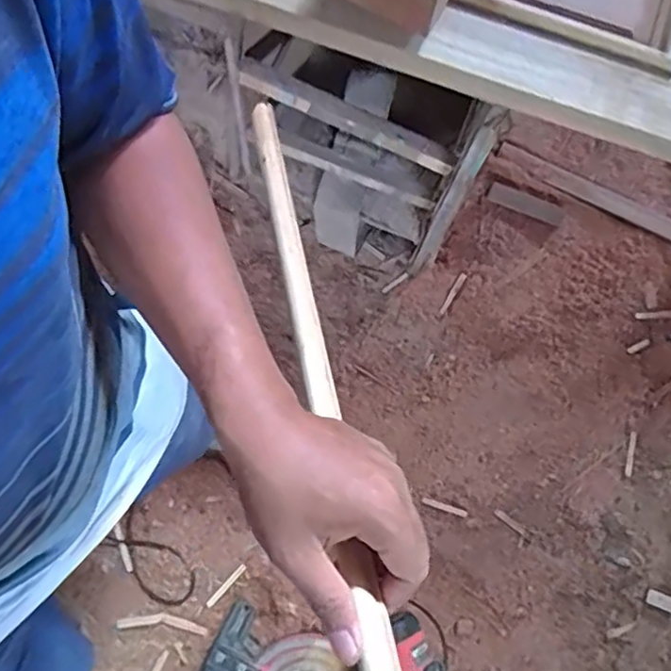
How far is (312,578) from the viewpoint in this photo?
0.359 meters

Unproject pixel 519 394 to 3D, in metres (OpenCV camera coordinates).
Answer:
(0.448, 0.143, 1.575)

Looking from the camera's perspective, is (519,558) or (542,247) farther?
(542,247)

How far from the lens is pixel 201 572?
1418mm

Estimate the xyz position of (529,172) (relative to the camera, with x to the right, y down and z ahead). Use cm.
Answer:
(49.9, -41.9, 167.4)

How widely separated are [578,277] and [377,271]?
0.502 m

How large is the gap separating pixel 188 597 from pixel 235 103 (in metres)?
1.036

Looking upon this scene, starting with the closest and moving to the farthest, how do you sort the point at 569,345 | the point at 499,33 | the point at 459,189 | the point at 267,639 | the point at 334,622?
the point at 334,622, the point at 499,33, the point at 459,189, the point at 267,639, the point at 569,345

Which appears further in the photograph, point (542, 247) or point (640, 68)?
point (542, 247)

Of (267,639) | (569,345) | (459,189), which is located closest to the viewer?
(459,189)

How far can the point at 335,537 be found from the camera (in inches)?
14.38

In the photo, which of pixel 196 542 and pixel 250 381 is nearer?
pixel 250 381

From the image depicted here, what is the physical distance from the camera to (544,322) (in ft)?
5.243

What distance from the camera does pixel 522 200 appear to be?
164.9 cm

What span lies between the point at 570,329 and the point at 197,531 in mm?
1010

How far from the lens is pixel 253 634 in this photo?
4.540ft

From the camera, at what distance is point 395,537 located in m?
0.357

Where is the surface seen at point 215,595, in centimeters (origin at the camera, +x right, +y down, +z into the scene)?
(-26.2, 56.5, 140.1)

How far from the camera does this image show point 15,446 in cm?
34.5

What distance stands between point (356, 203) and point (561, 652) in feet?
3.556

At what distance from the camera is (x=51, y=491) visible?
39.3 centimetres

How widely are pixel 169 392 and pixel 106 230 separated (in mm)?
294

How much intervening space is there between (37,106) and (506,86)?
0.684 metres
